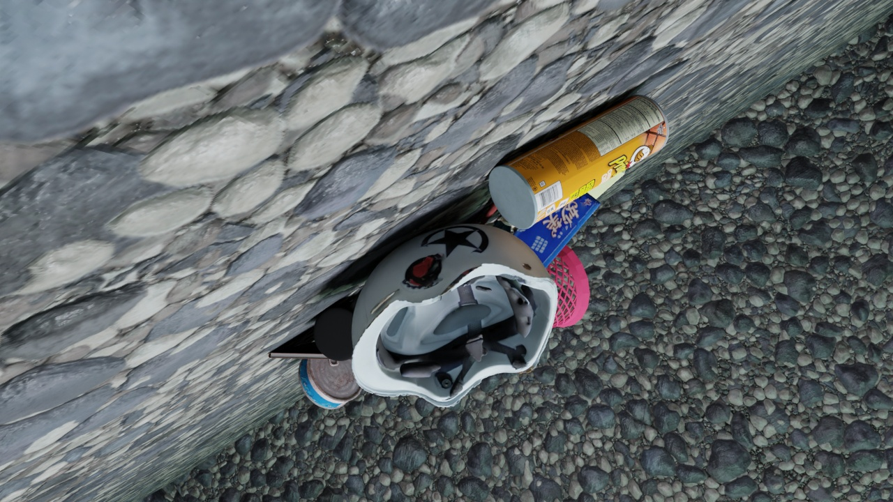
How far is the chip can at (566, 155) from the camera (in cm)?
73.1
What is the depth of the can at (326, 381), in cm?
130.5
